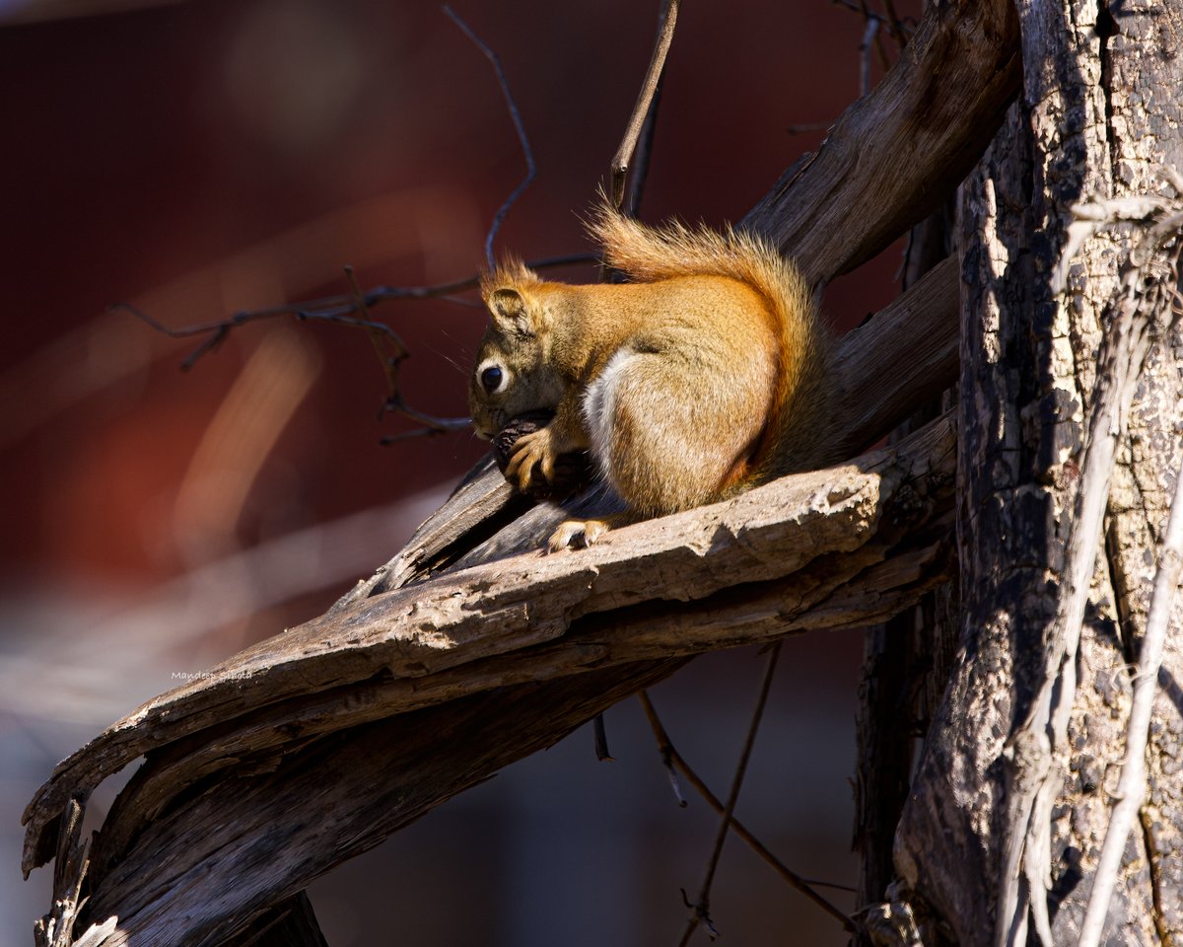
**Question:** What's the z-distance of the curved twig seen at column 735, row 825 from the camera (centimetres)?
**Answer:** 60.9 centimetres

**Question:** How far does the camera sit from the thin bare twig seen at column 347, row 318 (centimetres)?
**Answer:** 77.4 centimetres

